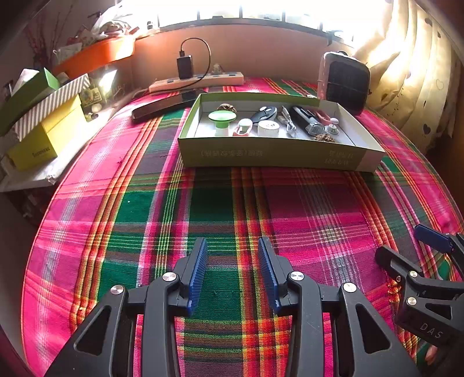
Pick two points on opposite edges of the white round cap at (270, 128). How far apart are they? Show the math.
Physical span ≈ 2.6 cm
Endpoints: (257, 128), (279, 128)
Apparent span = 279 - 257 = 22 px
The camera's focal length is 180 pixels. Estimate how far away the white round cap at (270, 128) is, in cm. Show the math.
Depth = focal length · physical span / apparent span = 180 · 2.6 / 22 = 21.3 cm
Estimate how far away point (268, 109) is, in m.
0.235
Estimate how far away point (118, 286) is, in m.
0.064
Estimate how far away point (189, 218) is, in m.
0.144
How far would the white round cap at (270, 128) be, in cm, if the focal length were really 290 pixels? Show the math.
Depth = focal length · physical span / apparent span = 290 · 2.6 / 22 = 34.3 cm
